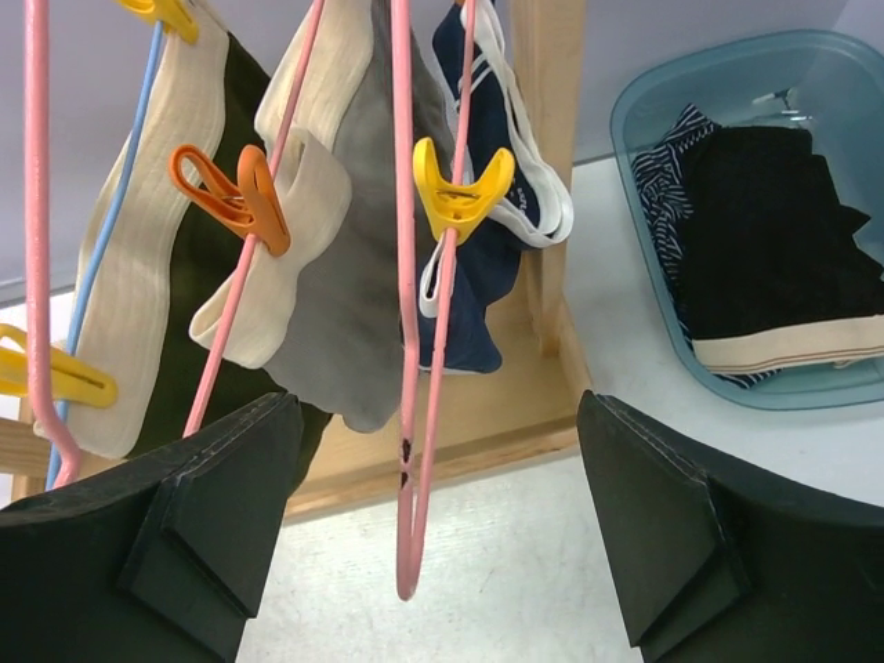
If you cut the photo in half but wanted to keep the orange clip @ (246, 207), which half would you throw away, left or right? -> Right
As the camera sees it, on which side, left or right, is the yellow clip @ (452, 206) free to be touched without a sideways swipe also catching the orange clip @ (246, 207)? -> Right
